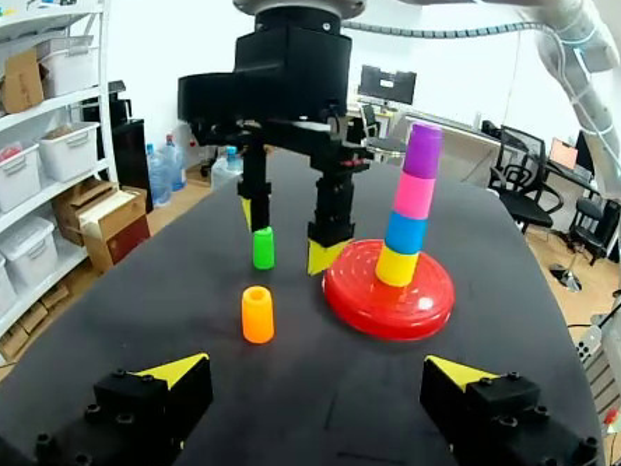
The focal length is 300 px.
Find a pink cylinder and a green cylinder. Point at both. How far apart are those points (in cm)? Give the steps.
Pink cylinder: pixel (413, 192), depth ≈ 29.6 cm
Green cylinder: pixel (263, 239), depth ≈ 37.4 cm
Difference in the image plane ≈ 17.9 cm
Depth difference = 37.4 - 29.6 = 7.8 cm
Total distance = sqrt(difference in the image plane^2 + depth difference^2) = sqrt(17.9^2 + 7.8^2) = 19.5 cm
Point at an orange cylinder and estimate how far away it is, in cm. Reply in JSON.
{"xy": [258, 316], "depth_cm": 27.4}
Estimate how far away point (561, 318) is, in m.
0.36
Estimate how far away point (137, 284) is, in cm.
33.2
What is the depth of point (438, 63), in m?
2.30
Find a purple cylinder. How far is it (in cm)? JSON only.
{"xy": [425, 142], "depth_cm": 26.9}
